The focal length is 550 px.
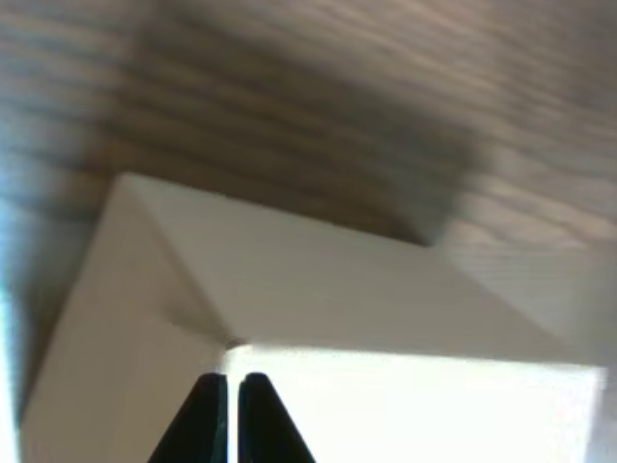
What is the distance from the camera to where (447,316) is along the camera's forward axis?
22.0cm

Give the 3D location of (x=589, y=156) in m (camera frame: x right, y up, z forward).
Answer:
(0.173, 0.047, 0.363)

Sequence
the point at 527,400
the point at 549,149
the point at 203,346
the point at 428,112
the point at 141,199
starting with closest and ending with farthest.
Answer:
the point at 203,346 → the point at 141,199 → the point at 527,400 → the point at 428,112 → the point at 549,149

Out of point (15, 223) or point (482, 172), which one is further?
point (482, 172)

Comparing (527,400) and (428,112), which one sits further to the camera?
(428,112)

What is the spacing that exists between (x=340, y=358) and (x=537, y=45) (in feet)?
0.70

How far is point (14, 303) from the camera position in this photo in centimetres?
19.4

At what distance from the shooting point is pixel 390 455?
0.610 feet

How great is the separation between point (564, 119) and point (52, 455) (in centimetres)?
31.2

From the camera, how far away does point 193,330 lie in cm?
13.4

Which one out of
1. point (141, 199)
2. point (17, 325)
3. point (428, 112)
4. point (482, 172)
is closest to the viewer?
point (141, 199)

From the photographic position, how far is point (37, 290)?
0.20m

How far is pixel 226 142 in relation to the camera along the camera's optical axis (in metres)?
0.21

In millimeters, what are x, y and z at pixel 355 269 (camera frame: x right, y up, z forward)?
(17, -15, 216)

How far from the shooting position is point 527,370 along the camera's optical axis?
212 mm

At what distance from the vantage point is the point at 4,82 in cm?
15.5

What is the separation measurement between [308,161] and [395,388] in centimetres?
10.8

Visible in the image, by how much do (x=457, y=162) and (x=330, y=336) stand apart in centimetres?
17.5

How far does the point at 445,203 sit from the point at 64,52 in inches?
8.41

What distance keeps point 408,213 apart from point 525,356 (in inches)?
3.98

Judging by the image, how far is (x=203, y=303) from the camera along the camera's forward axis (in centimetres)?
13.3

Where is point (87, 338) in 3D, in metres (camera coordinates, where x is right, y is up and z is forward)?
(-0.079, -0.039, 0.188)

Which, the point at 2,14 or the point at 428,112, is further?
the point at 428,112
